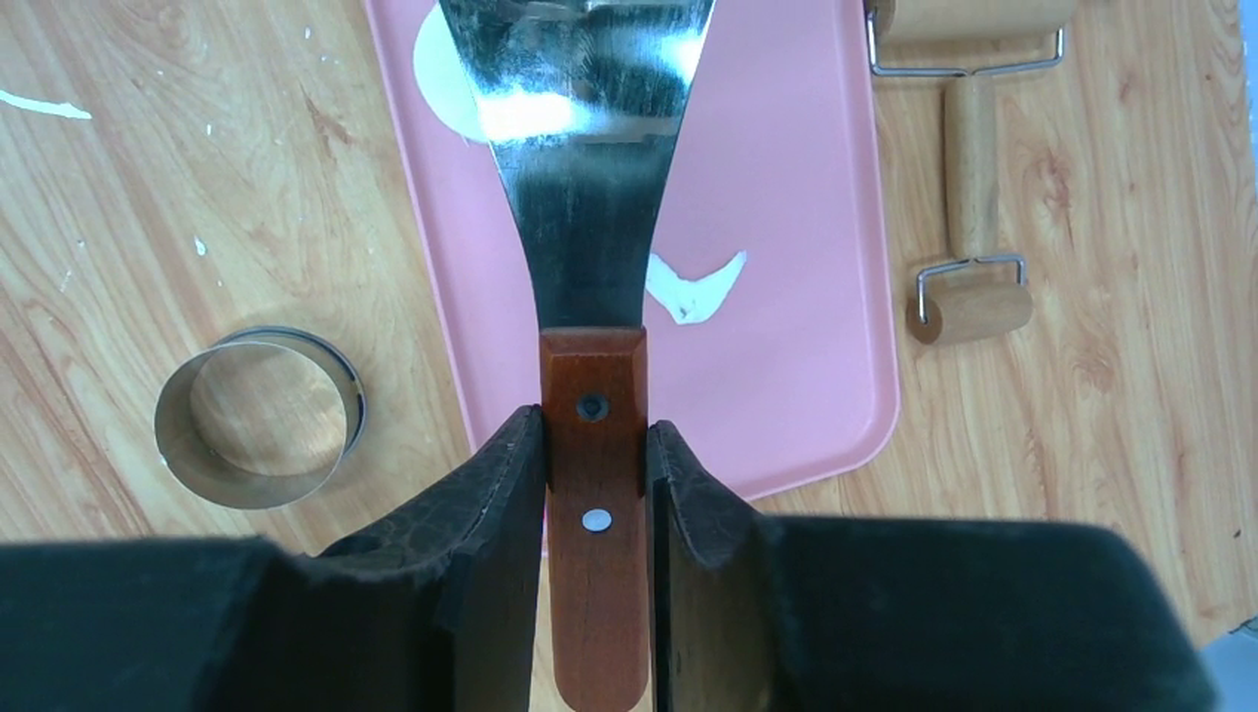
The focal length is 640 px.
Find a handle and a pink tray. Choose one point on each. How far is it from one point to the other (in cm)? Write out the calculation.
Handle: pixel (967, 95), depth ≈ 31.3 cm
Pink tray: pixel (775, 381), depth ≈ 33.0 cm
Gap in the image plane ≈ 17.0 cm
Depth gap = 33.0 - 31.3 = 1.7 cm
Straight-line distance = √(gap in the image plane² + depth gap²) = √(17.0² + 1.7²) = 17.1 cm
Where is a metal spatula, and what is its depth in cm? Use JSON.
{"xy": [579, 66], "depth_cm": 11.1}
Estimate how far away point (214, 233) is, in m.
0.256
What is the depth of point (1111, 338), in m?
0.387
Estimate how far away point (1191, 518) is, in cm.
43.1
